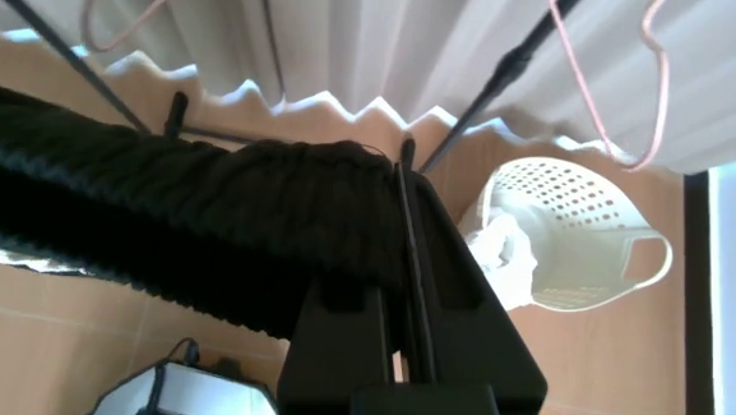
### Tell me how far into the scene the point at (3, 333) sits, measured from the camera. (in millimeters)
1140 mm.

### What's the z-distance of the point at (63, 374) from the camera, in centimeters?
113.8 cm.

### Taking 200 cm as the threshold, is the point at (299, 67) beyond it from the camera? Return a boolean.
False

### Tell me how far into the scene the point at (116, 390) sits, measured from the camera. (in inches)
36.3 in.

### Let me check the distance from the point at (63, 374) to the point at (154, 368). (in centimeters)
43.7 cm.

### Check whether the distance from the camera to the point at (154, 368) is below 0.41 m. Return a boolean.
False

